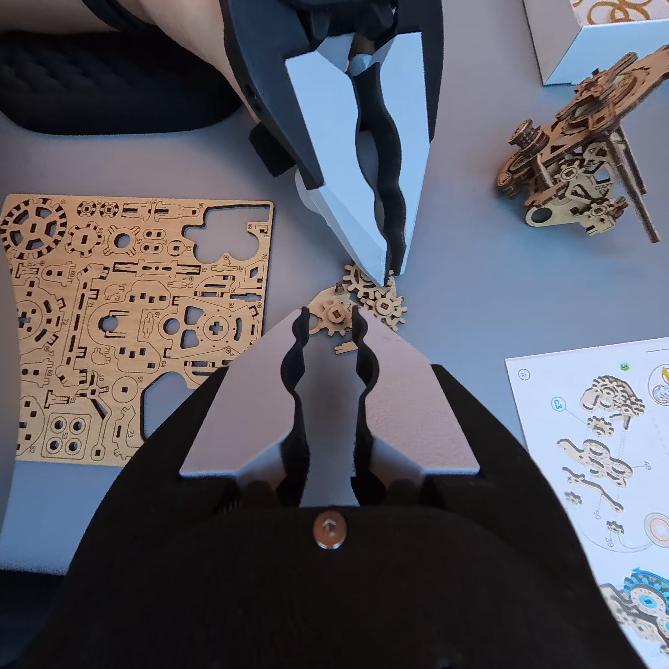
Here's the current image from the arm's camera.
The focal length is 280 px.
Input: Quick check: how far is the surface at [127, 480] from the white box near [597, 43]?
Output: 31.3 cm
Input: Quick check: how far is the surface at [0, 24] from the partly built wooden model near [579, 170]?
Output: 36.6 cm
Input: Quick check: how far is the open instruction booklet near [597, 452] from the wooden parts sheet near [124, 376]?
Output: 26.8 cm
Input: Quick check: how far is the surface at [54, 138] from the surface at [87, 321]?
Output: 14.1 cm
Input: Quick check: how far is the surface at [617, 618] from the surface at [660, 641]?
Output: 2.0 cm
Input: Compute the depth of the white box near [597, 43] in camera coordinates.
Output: 17.1 cm
